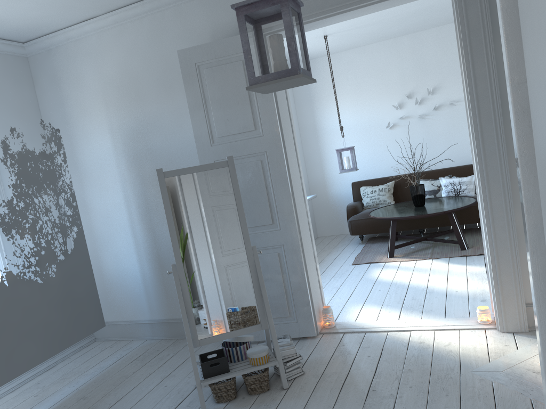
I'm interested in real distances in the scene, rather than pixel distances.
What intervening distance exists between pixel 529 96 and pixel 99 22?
4.03 metres

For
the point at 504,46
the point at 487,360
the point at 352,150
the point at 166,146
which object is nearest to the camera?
the point at 504,46

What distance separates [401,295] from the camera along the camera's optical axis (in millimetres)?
4277

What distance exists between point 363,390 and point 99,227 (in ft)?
9.19

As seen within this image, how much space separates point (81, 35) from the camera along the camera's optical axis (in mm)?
4025

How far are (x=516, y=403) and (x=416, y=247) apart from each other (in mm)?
3602

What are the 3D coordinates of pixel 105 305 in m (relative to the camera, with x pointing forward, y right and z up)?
(4.50, -1.60, -0.88)

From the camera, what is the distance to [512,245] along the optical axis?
121 inches

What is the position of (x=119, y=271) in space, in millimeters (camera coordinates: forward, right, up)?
(4365, -1415, -543)

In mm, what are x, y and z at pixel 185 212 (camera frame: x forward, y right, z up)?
(2965, -550, 3)

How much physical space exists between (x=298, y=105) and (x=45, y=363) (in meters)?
5.19

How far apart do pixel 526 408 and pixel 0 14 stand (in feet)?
13.8

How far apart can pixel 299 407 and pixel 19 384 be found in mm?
2449

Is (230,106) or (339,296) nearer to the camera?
(230,106)

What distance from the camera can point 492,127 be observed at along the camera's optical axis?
300cm

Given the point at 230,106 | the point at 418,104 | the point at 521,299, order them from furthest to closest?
the point at 418,104 → the point at 230,106 → the point at 521,299

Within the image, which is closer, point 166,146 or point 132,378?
point 132,378

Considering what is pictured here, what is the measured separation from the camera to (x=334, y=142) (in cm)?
746

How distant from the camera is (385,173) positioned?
286 inches

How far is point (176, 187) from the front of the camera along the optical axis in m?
2.96

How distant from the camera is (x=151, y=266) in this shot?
13.9ft

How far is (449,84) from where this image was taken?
6714 mm

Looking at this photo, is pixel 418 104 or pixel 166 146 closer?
pixel 166 146
